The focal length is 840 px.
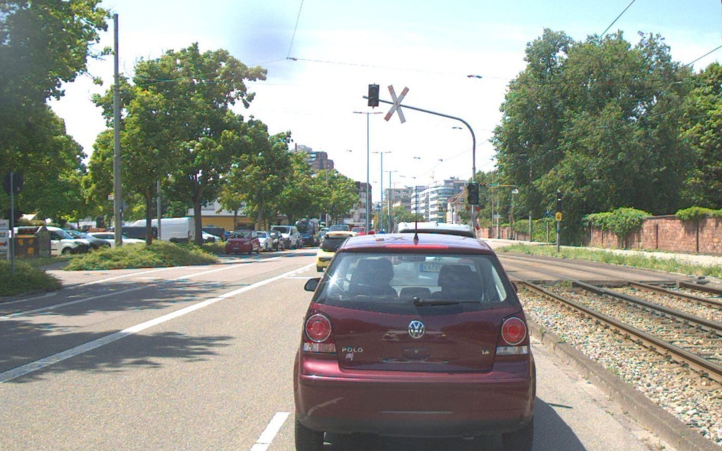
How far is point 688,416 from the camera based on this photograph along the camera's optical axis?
6.73 meters

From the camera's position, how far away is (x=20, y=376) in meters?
8.79

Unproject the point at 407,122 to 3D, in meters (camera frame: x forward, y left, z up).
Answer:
(29.83, -1.68, 3.53)

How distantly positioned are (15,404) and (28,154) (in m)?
38.8

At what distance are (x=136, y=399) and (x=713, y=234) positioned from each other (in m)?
36.6

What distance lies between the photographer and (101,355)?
10167 millimetres

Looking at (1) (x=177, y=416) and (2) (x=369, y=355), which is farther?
(1) (x=177, y=416)

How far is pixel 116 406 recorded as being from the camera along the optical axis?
722 cm

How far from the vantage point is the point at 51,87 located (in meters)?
23.6

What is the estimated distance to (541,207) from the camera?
75.6 meters

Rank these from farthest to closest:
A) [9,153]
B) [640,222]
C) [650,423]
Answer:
[640,222] → [9,153] → [650,423]

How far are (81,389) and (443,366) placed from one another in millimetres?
4213

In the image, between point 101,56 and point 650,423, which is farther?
point 101,56

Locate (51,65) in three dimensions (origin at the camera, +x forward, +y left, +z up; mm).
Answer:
(22107, 7924, 3928)

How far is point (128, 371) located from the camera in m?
8.99

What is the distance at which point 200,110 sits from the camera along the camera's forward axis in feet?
141

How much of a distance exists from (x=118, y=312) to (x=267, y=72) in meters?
38.9

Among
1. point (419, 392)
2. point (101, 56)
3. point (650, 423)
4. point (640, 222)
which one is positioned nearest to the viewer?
point (419, 392)

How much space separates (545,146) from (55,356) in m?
63.5

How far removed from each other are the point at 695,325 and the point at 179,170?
3710 centimetres

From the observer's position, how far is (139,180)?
135 ft

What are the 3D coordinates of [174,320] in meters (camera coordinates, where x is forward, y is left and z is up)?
(14.07, 3.08, -1.49)
